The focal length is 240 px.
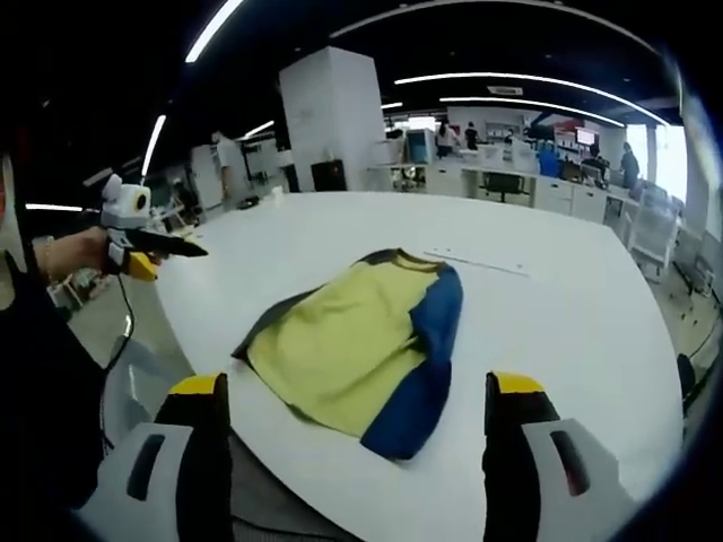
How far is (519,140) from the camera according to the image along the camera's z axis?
5.432 ft

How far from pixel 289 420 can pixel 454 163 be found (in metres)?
2.628

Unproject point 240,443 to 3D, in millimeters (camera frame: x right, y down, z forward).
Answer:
(-158, 232, 234)

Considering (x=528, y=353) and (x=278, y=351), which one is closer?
(x=528, y=353)

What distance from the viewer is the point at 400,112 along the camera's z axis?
5944 mm

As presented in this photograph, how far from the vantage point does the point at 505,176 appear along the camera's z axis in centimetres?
251.7

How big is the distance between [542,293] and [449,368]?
12.15 inches

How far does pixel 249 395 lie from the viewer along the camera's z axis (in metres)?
0.306

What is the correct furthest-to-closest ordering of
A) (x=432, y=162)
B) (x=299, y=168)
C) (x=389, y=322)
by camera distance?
(x=299, y=168) → (x=432, y=162) → (x=389, y=322)

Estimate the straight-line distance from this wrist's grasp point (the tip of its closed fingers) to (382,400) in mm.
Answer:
191

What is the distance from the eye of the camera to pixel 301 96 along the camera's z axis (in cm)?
261.9

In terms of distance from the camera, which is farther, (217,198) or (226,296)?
(217,198)

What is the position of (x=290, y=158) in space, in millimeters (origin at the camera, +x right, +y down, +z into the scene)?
(-1090, -1877, 3553)

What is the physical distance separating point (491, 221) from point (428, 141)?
70.66 inches

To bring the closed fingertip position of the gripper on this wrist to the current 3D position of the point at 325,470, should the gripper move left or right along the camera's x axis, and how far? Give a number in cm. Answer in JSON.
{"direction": "left", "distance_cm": 4.7}

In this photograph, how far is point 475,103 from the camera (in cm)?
522.9

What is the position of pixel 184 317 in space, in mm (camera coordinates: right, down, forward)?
(-454, 122, 506)

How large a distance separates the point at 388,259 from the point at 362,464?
460mm

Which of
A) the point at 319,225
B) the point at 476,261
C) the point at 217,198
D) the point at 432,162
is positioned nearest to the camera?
the point at 476,261

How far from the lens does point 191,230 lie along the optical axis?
1.367m

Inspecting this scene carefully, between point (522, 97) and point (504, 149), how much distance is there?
5.063 m

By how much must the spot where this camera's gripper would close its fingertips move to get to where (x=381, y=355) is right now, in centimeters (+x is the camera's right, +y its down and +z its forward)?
(2.5, 6.8, 21.2)

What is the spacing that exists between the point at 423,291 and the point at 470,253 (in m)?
0.222

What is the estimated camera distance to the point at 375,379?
309 mm

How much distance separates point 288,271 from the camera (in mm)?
639

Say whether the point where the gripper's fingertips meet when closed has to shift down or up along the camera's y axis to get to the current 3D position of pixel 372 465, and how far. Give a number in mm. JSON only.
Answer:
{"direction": "down", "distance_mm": 163}
